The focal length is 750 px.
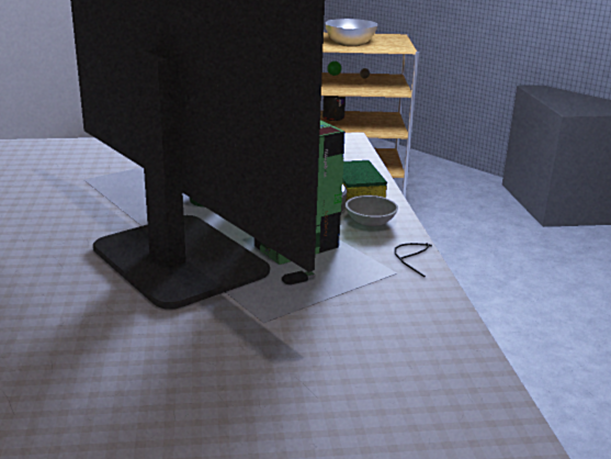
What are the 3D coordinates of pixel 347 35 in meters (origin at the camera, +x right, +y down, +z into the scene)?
(0.147, -0.683, 2.656)

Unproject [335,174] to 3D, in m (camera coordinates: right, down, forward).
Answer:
(0.040, -0.074, 1.010)

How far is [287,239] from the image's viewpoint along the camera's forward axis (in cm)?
78.9

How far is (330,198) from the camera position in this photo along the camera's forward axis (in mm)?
1022

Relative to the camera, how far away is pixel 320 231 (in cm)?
103.4

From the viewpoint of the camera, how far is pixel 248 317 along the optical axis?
2.935ft

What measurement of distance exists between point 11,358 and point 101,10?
48.1 cm

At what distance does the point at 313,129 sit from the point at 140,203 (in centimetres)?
55.0

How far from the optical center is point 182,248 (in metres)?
0.98

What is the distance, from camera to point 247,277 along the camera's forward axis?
96.1 centimetres

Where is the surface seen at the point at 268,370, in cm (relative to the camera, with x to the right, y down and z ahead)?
(-4.0, 15.1, 80.2)

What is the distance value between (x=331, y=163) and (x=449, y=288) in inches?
8.81

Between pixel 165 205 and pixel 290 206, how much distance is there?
0.770ft

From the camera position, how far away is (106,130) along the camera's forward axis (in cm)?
109.3

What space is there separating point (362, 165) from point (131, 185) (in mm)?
390

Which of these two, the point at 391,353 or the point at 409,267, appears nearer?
the point at 391,353

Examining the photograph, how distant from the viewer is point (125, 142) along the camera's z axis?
41.42 inches

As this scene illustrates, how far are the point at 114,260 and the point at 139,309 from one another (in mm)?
115

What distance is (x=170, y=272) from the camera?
966 mm
